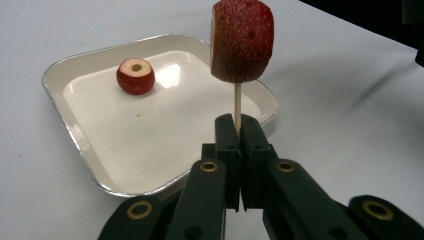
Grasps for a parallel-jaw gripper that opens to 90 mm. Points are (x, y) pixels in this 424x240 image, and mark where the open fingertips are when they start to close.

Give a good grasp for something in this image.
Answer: [[104, 88], [167, 82]]

